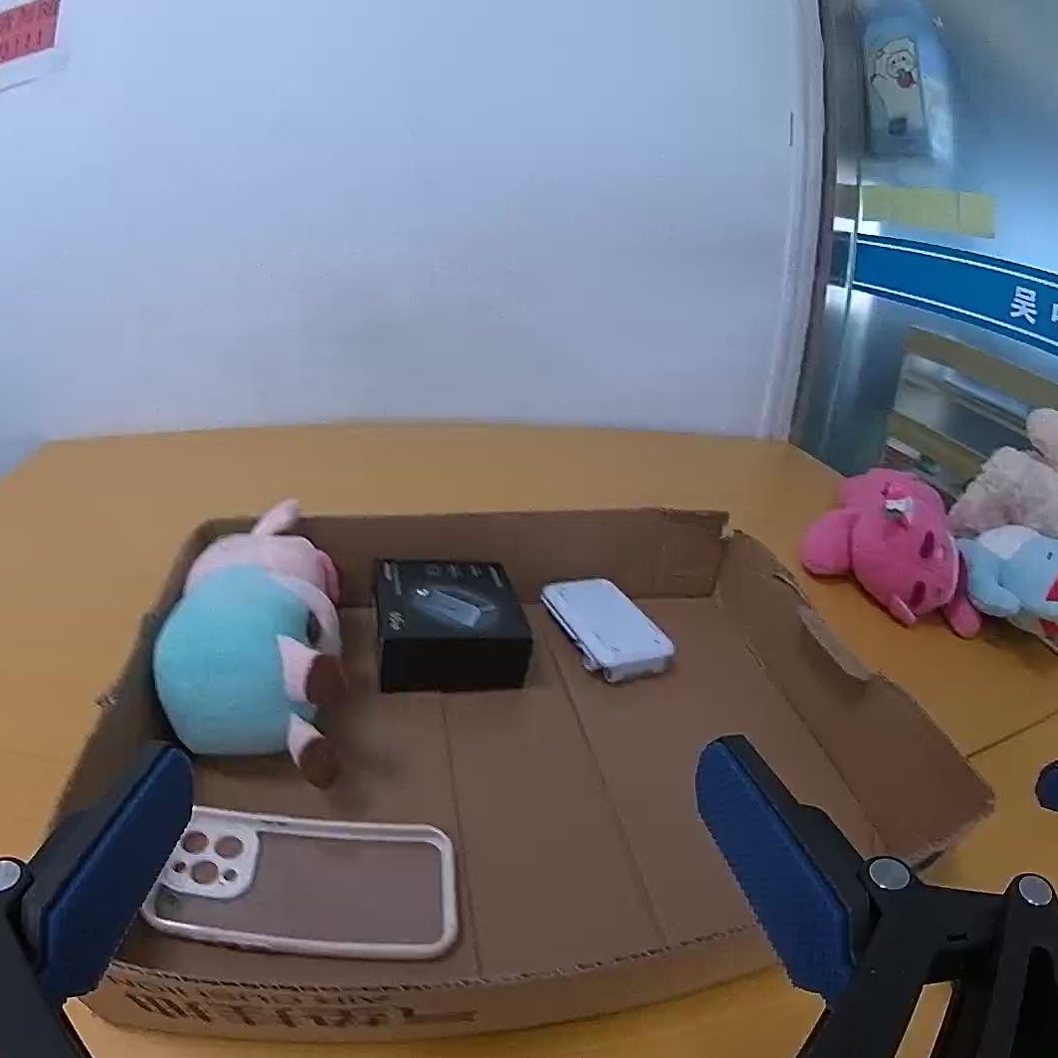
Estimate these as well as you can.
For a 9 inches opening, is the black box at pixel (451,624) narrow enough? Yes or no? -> Yes
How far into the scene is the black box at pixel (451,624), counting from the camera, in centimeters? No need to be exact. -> 40 centimeters
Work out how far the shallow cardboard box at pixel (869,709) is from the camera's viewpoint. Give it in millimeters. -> 317 millimeters
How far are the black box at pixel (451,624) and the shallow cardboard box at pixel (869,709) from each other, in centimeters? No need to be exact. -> 29 centimeters
